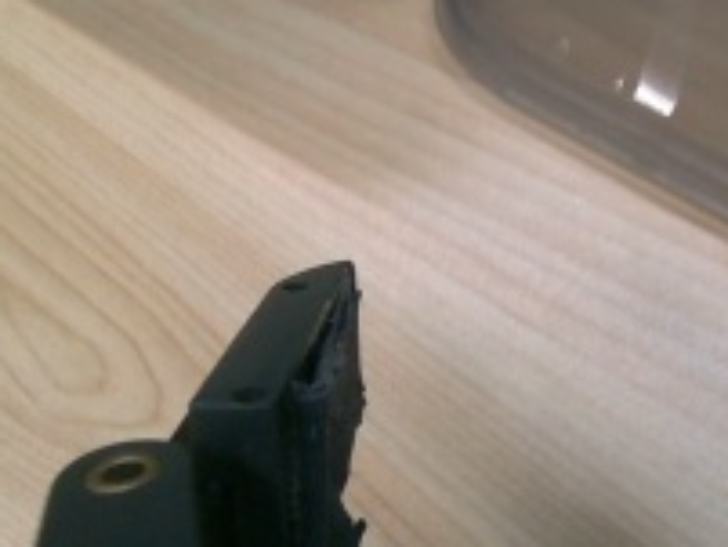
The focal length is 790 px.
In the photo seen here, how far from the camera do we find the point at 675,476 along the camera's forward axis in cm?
13.3

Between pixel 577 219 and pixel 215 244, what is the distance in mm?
76

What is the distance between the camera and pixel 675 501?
0.132m

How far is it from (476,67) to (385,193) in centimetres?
4.0

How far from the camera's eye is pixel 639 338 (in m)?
0.146

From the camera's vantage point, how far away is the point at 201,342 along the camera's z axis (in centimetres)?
16.2

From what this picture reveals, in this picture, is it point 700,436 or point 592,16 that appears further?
point 592,16

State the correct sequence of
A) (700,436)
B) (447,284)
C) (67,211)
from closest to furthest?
(700,436), (447,284), (67,211)

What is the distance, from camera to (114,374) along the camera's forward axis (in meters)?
0.162

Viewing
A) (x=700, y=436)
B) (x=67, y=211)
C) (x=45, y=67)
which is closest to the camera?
(x=700, y=436)

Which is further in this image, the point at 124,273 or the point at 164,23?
the point at 164,23

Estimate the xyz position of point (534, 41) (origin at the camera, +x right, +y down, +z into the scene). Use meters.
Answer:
(0.041, -0.055, 0.183)

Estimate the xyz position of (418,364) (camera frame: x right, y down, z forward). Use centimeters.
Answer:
(1.1, 1.7, 15.2)

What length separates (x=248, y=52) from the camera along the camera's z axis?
19.5 centimetres

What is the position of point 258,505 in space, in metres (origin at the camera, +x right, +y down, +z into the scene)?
(-0.009, 0.020, 0.071)

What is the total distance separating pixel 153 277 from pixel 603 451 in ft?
0.318

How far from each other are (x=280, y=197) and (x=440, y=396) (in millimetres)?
57

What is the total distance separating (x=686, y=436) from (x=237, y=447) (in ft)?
0.315

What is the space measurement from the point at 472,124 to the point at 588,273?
0.146 ft

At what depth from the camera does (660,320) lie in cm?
14.7

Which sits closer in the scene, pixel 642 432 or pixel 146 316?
pixel 642 432

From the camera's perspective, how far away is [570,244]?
0.157 meters

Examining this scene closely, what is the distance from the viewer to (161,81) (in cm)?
19.6
